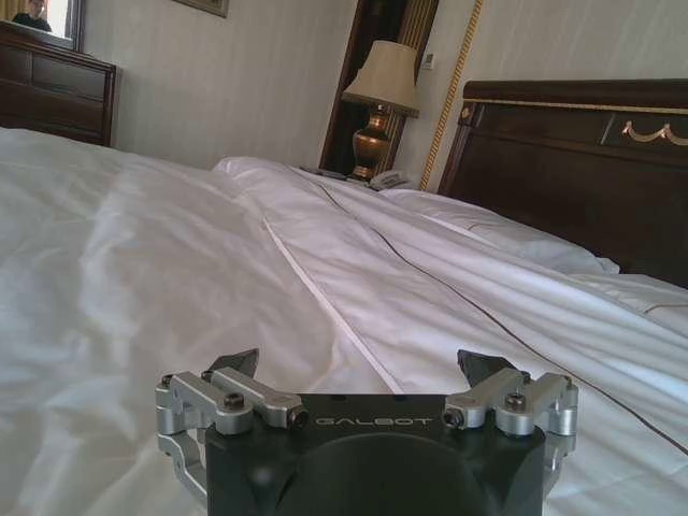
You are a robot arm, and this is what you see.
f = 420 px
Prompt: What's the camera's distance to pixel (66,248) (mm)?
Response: About 526 mm from the camera.

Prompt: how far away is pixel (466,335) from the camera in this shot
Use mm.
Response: 462 mm, roughly.

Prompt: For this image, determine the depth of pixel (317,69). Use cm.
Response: Approximately 337 cm.

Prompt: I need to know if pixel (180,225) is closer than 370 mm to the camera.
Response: No

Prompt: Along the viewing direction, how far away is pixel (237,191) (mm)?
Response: Roughly 1105 mm from the viewpoint.

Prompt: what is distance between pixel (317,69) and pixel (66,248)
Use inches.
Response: Straight line: 127 in.

